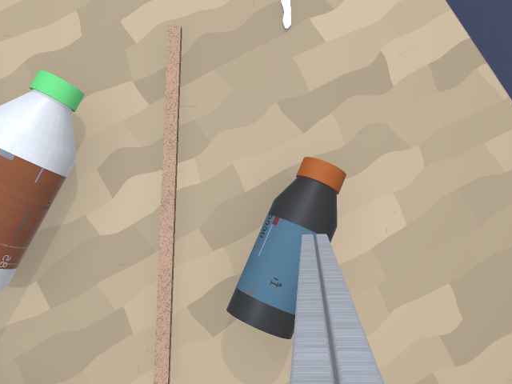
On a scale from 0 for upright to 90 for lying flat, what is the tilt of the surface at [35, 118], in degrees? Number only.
51
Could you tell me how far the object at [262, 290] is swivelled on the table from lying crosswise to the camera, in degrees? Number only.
66
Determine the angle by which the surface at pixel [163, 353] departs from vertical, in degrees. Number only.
90
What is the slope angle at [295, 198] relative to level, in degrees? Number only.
35
